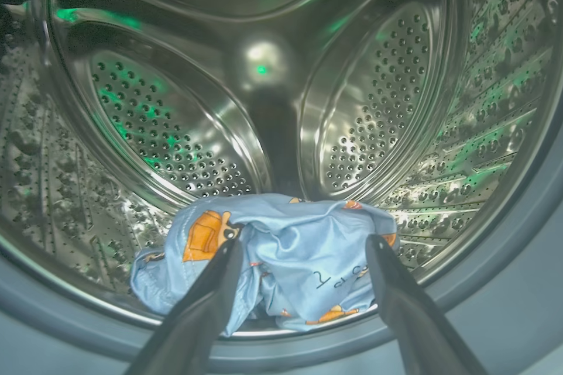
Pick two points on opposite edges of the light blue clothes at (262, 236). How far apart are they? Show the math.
True size ≈ 8.3 cm
Edges: (259, 194), (268, 315)
Size in the image = √((268 − 259)² + (315 − 194)²) = 121 px
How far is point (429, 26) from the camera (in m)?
0.363
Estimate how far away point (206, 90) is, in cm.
37.2
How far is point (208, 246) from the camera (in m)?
0.190
